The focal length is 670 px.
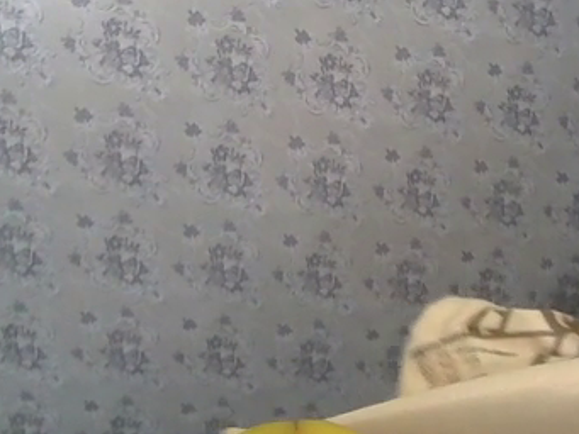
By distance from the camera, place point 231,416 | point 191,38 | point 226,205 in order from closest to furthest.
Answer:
1. point 191,38
2. point 226,205
3. point 231,416

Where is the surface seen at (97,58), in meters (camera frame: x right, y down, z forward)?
(-0.147, -0.121, 0.506)

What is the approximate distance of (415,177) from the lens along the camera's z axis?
1.945ft

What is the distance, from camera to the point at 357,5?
53.6 centimetres

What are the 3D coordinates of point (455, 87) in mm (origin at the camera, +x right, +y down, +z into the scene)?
(144, -112, 575)

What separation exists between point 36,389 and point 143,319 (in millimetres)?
111

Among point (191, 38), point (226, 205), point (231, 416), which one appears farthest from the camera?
point (231, 416)

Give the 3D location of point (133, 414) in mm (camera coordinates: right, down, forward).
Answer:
(-142, 180, 605)

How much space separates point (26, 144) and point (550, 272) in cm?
49.4

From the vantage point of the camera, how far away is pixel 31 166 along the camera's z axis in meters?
0.52

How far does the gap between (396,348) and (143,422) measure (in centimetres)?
24.7

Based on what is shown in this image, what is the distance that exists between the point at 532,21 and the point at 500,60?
42mm

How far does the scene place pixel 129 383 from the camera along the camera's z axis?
23.43 inches

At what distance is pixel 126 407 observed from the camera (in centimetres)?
60.2

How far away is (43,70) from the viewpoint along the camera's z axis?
50.0cm

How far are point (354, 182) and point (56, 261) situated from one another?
259 mm

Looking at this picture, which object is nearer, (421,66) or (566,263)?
(421,66)

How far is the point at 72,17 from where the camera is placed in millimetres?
494

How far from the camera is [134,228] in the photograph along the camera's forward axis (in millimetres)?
553

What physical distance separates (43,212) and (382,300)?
31.0 centimetres

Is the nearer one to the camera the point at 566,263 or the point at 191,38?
the point at 191,38

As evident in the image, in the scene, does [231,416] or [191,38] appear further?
[231,416]

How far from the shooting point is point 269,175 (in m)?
0.56
